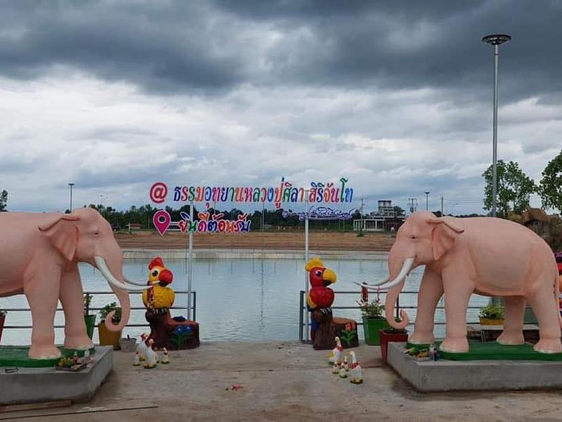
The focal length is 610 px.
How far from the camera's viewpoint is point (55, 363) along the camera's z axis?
645 centimetres

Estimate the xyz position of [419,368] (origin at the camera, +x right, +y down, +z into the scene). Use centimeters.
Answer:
(149, 169, 659)

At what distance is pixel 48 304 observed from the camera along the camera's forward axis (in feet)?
21.5

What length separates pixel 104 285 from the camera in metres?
19.8

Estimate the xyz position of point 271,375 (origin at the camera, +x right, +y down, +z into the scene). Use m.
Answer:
(-0.12, 1.99, 7.44)

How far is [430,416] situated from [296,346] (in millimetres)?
3682

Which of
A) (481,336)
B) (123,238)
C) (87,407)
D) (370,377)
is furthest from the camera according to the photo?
(123,238)

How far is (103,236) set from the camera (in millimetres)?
6941

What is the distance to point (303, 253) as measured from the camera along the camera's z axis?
37031mm

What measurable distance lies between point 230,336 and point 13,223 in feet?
19.1

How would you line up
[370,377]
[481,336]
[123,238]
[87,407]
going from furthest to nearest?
[123,238] > [481,336] > [370,377] > [87,407]

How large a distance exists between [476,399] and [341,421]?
65.0 inches

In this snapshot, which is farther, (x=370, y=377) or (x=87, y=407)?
(x=370, y=377)

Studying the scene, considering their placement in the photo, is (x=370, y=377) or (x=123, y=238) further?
(x=123, y=238)

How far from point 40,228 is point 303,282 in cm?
1543

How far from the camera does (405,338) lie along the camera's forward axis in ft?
26.3

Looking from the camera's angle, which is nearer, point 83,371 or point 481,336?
point 83,371

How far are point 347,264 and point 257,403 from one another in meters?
24.8

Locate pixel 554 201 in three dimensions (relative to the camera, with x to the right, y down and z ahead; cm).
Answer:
(1135, -39, 2547)

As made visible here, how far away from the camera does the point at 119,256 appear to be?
6.98 metres

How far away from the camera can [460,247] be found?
6.98m

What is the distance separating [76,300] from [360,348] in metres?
4.21

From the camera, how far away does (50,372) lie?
6.19 meters
